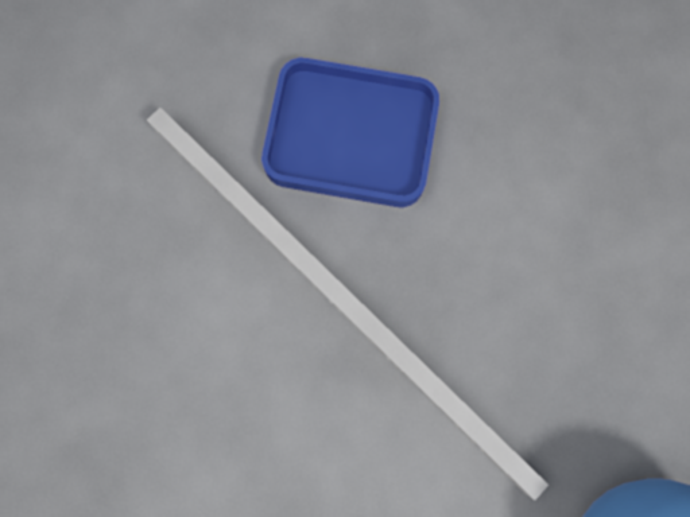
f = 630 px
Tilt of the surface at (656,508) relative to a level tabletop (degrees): 61°
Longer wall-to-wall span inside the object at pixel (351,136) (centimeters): 7 cm
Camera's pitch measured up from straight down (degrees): 11°
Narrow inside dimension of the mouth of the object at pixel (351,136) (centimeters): 5 cm
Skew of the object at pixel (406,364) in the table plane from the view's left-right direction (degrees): 44°
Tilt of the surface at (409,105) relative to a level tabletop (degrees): 0°
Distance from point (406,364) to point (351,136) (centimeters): 11 cm
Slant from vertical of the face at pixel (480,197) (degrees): 90°
